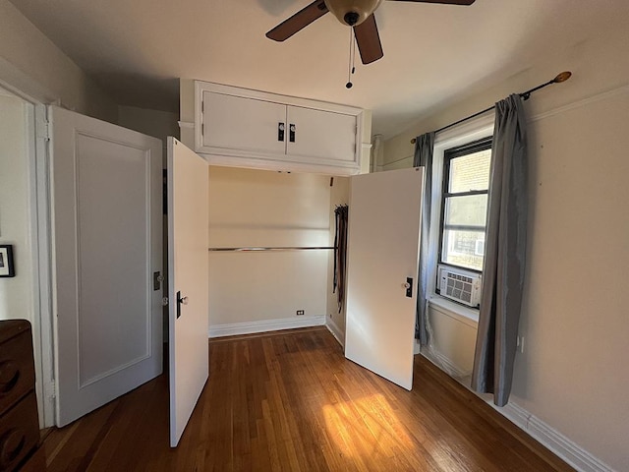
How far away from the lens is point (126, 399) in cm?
204

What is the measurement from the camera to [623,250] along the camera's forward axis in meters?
1.39

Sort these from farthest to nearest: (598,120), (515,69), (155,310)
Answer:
1. (155,310)
2. (515,69)
3. (598,120)

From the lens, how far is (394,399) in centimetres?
213

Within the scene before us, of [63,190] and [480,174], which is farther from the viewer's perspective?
[480,174]

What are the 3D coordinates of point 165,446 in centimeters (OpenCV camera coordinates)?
(-93, 131, 163)

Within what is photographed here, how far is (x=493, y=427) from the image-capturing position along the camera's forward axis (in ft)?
6.12

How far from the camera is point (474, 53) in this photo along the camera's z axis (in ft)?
5.60

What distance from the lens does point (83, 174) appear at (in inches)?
69.6

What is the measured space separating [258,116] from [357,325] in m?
2.17

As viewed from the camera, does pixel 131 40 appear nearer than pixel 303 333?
Yes

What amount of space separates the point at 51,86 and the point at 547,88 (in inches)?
128

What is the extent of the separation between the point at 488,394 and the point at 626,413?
83 cm

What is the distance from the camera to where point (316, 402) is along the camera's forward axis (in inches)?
81.4

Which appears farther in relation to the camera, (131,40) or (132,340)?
(132,340)

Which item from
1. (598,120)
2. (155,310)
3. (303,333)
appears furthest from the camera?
(303,333)

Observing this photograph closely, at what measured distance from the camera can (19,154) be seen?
1.55 metres

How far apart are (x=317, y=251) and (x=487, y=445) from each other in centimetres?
239

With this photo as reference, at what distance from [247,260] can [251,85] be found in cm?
191

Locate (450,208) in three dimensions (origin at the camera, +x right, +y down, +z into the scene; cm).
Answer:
(141, -28, 272)

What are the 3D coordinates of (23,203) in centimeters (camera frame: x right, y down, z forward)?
(-173, -20, 156)

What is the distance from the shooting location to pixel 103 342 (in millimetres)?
1944

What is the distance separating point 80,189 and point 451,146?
310 cm
